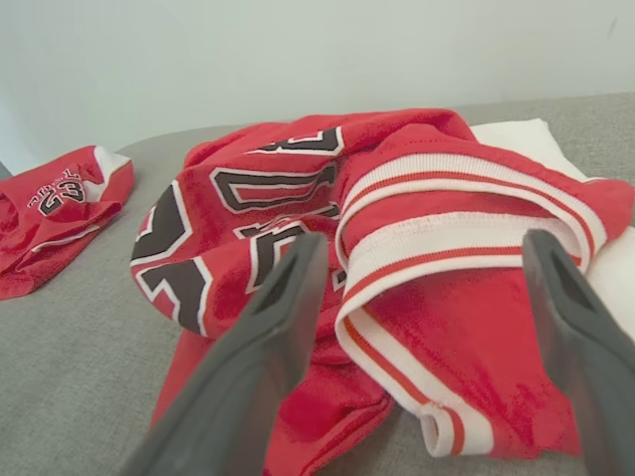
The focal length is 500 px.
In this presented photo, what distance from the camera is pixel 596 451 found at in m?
0.065

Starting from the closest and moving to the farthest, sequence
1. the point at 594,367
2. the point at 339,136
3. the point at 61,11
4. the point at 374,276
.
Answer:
the point at 594,367 → the point at 374,276 → the point at 339,136 → the point at 61,11

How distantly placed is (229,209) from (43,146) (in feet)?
3.409

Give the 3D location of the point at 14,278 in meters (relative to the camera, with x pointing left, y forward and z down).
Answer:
(0.210, 0.406, 0.029)

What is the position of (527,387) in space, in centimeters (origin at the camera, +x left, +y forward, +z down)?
(-6.7, 14.8, 4.9)

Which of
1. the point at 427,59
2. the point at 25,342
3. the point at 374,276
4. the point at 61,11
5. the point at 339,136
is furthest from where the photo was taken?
the point at 61,11

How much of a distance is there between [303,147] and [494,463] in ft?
0.487

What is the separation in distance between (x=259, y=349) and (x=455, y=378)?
0.098 metres

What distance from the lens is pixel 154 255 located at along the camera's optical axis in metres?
0.232

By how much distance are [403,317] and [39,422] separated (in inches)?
8.16

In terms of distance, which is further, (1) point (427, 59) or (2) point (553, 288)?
(1) point (427, 59)

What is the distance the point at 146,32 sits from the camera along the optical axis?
770 millimetres

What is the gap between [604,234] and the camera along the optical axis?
0.544 feet

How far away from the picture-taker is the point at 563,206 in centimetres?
16.3

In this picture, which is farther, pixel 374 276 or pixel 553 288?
pixel 374 276

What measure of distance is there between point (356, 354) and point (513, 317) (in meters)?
0.058

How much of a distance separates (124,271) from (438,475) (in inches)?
10.32

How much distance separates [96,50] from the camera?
85.5 cm

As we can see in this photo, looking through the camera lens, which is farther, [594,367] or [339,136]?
[339,136]

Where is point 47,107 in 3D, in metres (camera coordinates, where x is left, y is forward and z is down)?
(0.483, 1.034, -0.240)

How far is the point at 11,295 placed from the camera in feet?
1.324

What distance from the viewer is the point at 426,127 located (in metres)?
0.203

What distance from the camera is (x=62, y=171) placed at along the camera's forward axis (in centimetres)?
49.1
